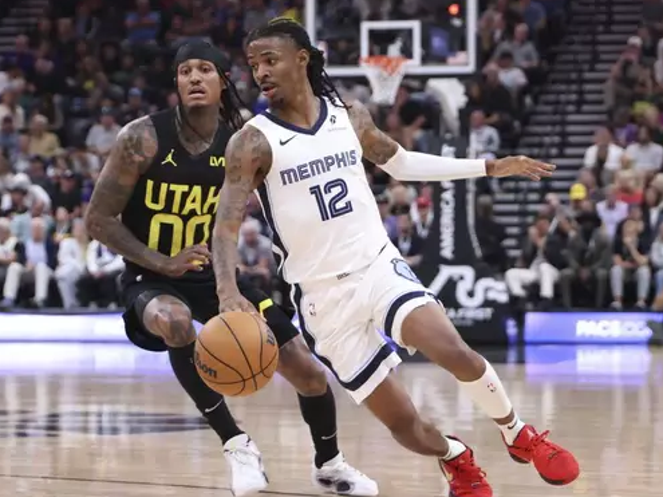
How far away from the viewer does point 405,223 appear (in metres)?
14.7

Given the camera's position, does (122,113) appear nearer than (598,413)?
No

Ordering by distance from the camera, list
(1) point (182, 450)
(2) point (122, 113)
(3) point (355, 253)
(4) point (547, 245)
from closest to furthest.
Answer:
(3) point (355, 253), (1) point (182, 450), (4) point (547, 245), (2) point (122, 113)

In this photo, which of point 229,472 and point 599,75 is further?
point 599,75

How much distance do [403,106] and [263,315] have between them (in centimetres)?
1081

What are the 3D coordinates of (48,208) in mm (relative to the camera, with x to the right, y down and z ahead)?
(-3326, -473, 17201)

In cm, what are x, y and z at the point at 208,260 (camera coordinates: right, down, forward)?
(-51, 5, 602)

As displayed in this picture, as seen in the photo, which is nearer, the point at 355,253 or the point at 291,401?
the point at 355,253

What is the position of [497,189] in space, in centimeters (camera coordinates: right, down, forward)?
(199, -71, 1758)

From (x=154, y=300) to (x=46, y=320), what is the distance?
10083mm

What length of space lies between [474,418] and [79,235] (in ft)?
28.4

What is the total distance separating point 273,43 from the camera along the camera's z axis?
5590 millimetres

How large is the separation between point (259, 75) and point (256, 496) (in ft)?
5.52

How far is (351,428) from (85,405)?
2.08 metres

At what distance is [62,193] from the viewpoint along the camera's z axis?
683 inches

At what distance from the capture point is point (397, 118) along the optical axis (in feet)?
54.1

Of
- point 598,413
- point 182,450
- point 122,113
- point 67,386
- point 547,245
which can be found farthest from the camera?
point 122,113

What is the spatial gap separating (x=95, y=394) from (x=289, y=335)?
14.1 ft

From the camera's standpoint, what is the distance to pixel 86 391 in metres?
10.2

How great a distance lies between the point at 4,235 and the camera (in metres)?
16.6

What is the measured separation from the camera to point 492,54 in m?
18.2

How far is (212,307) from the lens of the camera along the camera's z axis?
20.6ft

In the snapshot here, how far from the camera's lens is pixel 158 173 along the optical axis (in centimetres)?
615
